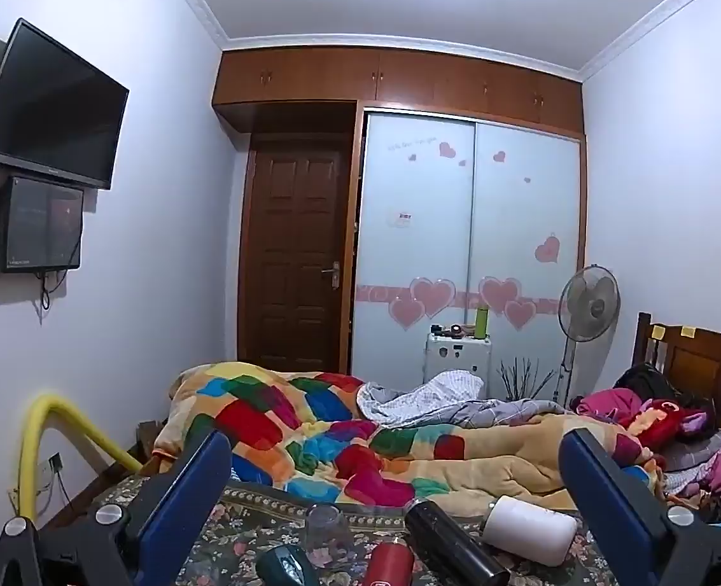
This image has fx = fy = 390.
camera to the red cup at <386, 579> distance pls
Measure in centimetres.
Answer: 36.7 centimetres
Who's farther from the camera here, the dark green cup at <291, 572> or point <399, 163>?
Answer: Point <399, 163>
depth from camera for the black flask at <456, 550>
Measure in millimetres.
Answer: 413 millimetres
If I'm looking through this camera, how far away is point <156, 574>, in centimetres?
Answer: 6.5 centimetres
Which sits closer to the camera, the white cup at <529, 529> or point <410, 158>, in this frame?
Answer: The white cup at <529, 529>
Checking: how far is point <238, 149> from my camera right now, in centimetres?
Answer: 287.1 centimetres
